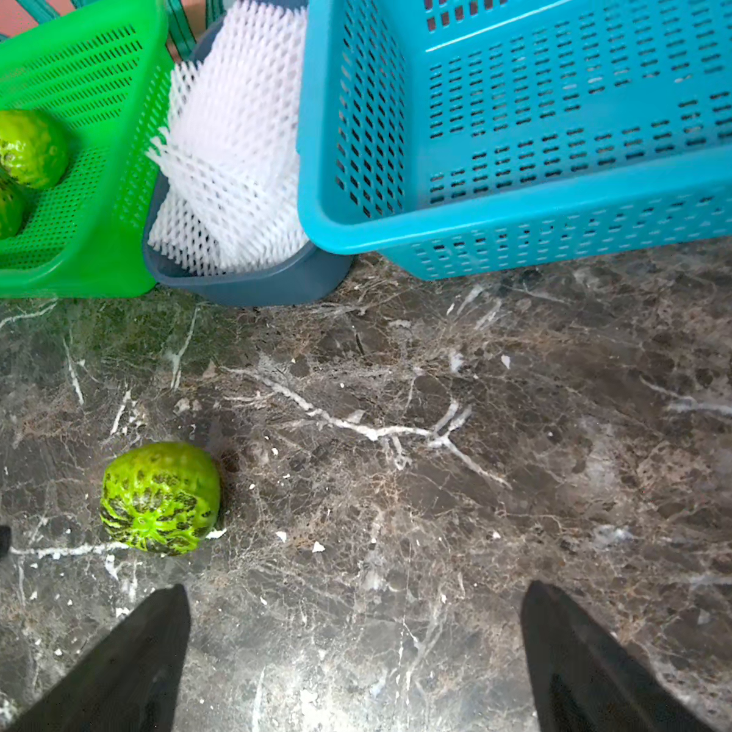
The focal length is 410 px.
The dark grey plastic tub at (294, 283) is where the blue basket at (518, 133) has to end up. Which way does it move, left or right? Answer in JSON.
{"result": "left"}
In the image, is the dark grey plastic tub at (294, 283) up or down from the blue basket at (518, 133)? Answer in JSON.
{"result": "down"}
